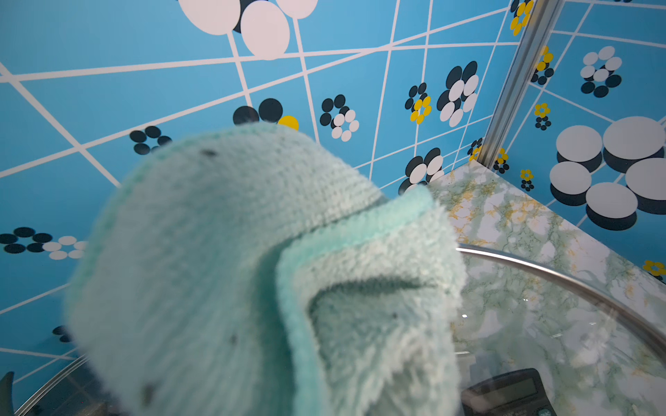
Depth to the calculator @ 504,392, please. About 321 mm
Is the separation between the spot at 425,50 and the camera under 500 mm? Yes
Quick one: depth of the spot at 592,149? About 488 mm
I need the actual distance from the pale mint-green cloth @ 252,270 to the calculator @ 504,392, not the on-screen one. About 432 mm
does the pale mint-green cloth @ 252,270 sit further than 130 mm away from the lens No
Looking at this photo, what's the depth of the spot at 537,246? About 498 mm
